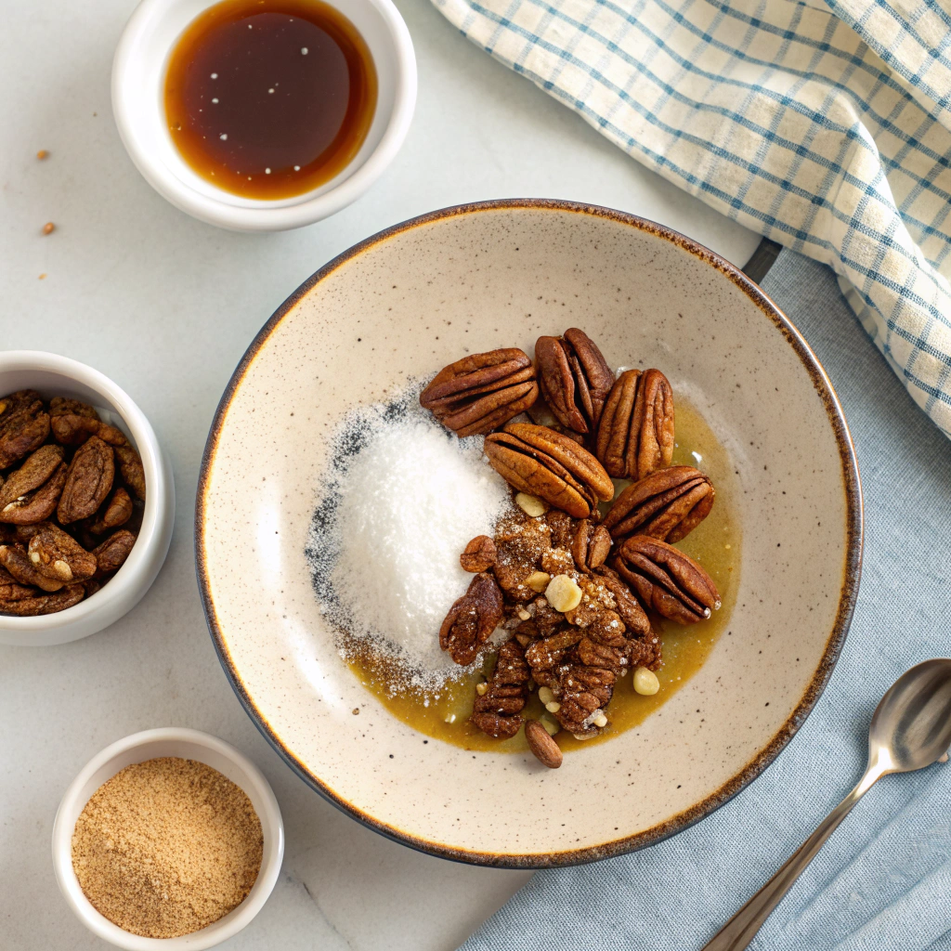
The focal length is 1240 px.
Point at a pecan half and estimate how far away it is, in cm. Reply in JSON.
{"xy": [549, 468], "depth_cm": 33.8}
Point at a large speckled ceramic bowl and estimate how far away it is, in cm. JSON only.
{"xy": [490, 310], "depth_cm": 36.2}
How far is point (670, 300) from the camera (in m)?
0.356
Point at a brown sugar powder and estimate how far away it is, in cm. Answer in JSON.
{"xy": [167, 847], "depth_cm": 33.6}
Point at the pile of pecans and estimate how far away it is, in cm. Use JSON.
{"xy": [564, 532], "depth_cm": 34.5}
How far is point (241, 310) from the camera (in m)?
0.365
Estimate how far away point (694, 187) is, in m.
0.369
